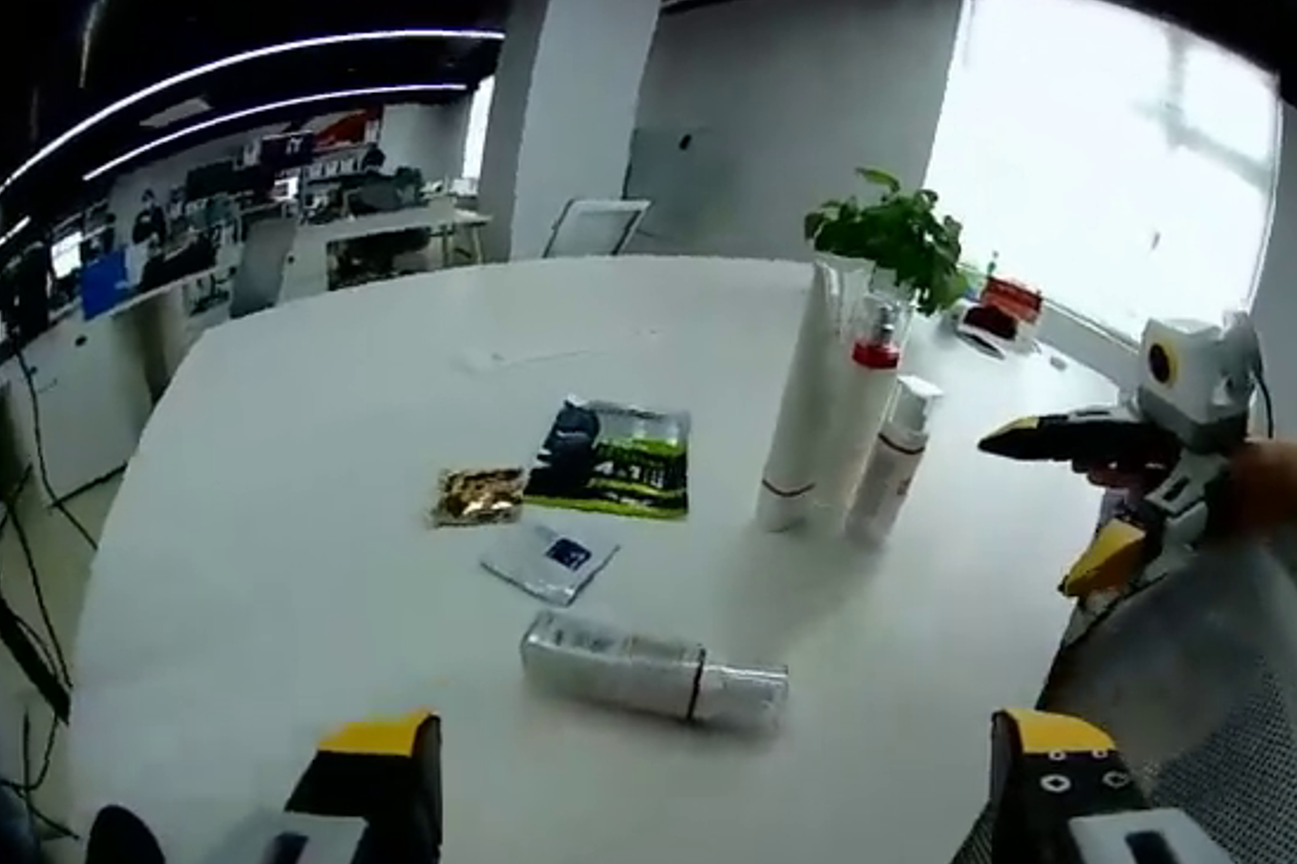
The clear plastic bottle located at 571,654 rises 3.1 centimetres from the table.
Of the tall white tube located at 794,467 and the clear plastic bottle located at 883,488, the tall white tube is taller.
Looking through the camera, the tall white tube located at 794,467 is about 32.3 centimetres away.
